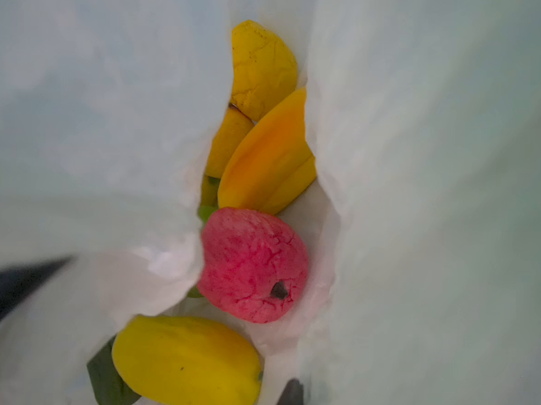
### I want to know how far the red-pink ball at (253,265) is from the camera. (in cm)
About 18.6 cm

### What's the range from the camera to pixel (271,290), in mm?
About 189 mm

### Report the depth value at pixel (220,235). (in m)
About 0.194 m

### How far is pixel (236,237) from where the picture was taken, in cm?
About 19.0 cm

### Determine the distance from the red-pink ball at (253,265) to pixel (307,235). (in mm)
About 55 mm

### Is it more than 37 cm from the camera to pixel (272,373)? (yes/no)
No

